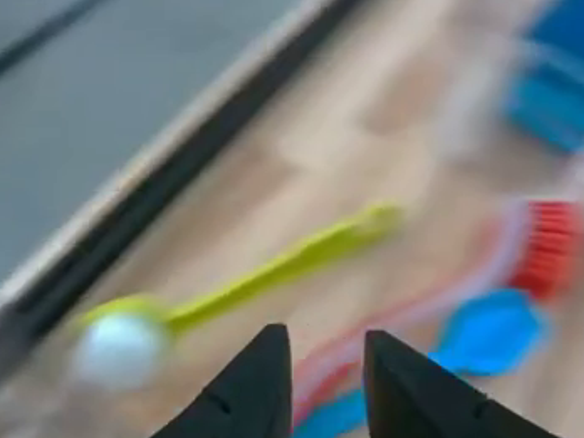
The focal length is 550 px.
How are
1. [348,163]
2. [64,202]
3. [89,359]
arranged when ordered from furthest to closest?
[64,202]
[348,163]
[89,359]

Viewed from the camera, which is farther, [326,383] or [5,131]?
[5,131]

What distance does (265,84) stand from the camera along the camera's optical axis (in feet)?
1.306

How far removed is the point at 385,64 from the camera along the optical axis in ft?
1.422

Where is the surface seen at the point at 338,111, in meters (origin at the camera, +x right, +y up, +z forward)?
(0.033, 0.076, 0.397)

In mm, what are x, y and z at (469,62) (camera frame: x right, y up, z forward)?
(141, 124, 444)

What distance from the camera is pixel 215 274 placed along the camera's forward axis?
31.4 cm

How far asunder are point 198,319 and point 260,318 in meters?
0.043

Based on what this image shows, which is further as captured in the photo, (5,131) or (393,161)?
(5,131)

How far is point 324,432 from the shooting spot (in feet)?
0.911

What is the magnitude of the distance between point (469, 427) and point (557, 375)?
0.274 meters

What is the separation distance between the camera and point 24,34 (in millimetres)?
1745

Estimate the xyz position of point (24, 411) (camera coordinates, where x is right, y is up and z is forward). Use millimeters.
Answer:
(-137, -99, 269)

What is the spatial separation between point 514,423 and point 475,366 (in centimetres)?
24.6

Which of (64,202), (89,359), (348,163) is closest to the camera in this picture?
(89,359)

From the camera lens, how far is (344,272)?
320mm

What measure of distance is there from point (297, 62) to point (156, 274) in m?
0.202

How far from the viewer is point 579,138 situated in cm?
38.5

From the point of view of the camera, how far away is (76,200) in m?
1.385

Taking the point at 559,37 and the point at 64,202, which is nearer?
the point at 559,37

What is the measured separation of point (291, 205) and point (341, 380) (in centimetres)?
11.3

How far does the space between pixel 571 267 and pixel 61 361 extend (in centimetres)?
29.2

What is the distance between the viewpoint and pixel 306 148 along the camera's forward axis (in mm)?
373
